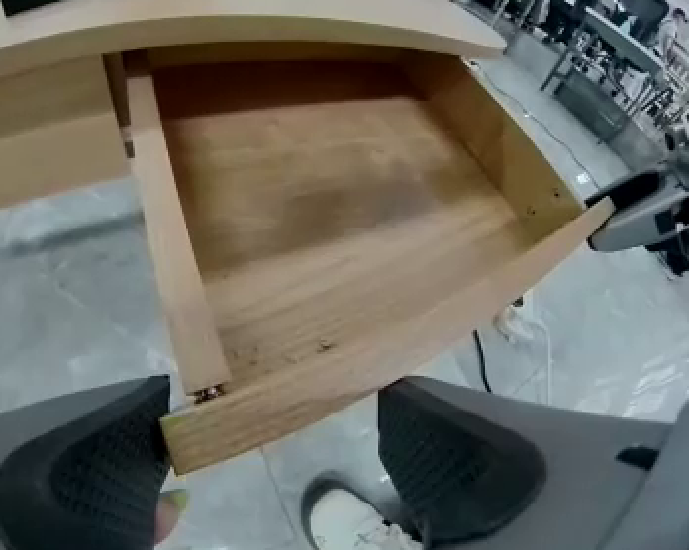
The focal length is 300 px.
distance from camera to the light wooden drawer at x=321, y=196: 16.1 centimeters
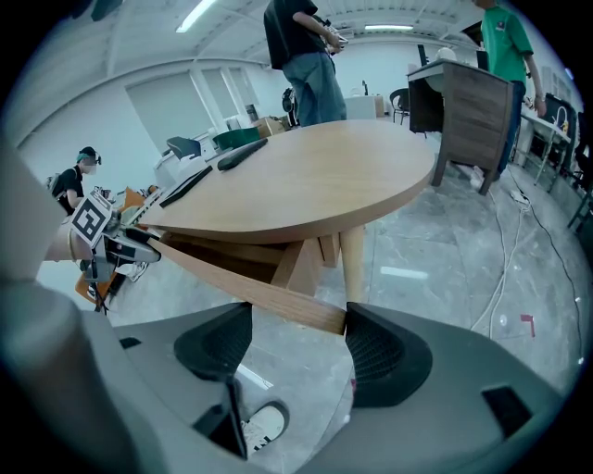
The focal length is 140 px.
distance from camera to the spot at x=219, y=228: 11.1 centimeters
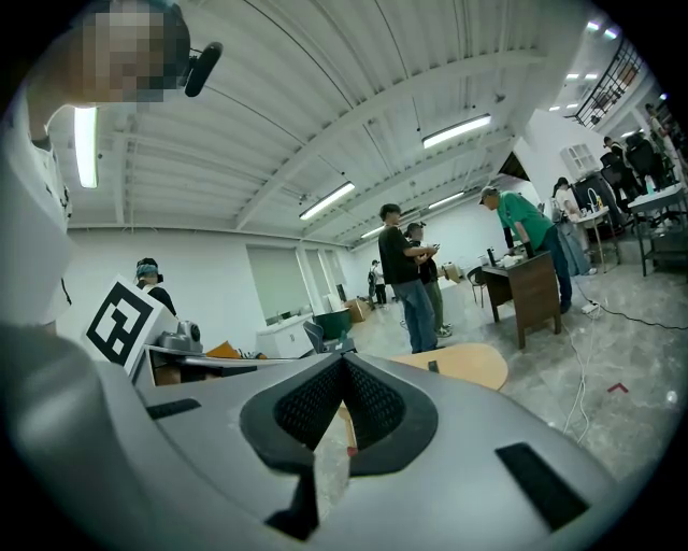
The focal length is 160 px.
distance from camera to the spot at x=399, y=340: 238.1 centimeters
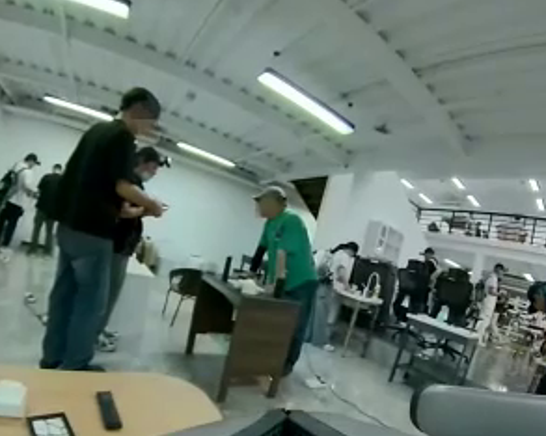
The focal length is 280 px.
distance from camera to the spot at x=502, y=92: 199.0 centimeters
